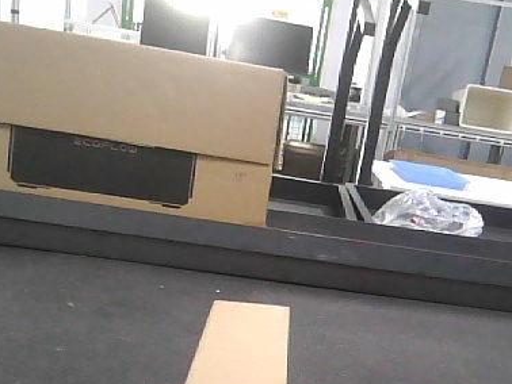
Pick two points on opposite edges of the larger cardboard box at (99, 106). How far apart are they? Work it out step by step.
Physical size ≈ 22.1 cm
Edges: (85, 200), (109, 41)
Size in pixels = √((109 - 85)² + (200 - 41)²) = 161 px
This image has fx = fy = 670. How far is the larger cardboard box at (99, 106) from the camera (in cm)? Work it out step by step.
Distance from the camera = focal length × physical size / size in pixels = 670 × 22.1 / 161 = 92.0 cm
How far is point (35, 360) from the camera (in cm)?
64.7
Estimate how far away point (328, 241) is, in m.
0.96
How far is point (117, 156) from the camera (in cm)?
93.7
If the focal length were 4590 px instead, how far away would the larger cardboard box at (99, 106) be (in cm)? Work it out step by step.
Distance from the camera = focal length × physical size / size in pixels = 4590 × 22.1 / 161 = 630.1 cm
